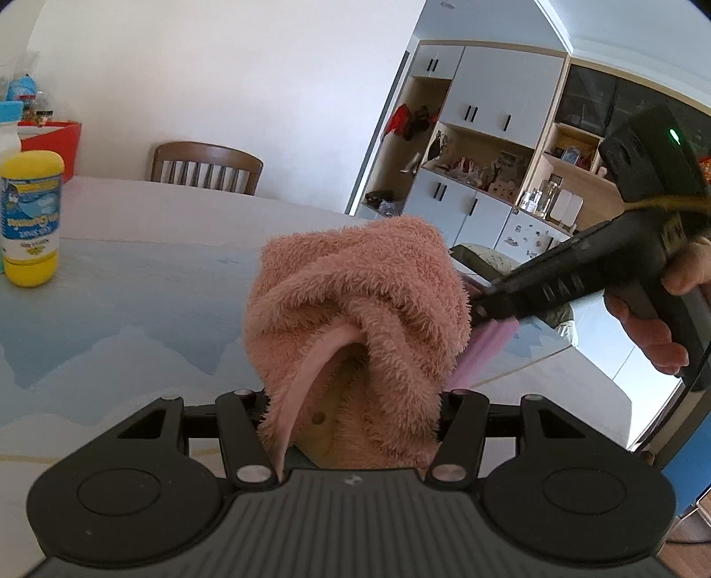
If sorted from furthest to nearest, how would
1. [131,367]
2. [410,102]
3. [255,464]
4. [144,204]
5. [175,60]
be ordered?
1. [410,102]
2. [175,60]
3. [144,204]
4. [131,367]
5. [255,464]

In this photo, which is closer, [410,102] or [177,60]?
[177,60]

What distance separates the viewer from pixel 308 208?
2.447 feet

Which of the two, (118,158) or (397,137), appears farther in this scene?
(397,137)

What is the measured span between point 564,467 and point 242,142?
4.690 ft

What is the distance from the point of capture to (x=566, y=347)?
1.814ft

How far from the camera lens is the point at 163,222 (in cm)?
41.4

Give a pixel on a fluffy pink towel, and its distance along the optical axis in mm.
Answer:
(360, 311), 96 mm

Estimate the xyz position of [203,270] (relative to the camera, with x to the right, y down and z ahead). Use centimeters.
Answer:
(-16.4, -2.9, 33.9)

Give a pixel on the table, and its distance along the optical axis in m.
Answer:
[156, 275], 0.294 m

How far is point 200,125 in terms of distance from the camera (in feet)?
3.517

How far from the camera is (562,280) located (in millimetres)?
135

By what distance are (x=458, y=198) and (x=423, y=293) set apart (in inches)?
103.96

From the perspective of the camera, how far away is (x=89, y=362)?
0.170 m

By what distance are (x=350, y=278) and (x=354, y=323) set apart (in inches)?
0.51

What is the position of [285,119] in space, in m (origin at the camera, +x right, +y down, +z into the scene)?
(-0.287, -0.756, 1.254)

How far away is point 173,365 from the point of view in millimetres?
206

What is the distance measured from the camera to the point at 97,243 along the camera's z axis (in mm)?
300

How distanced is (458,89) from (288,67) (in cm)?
196.3
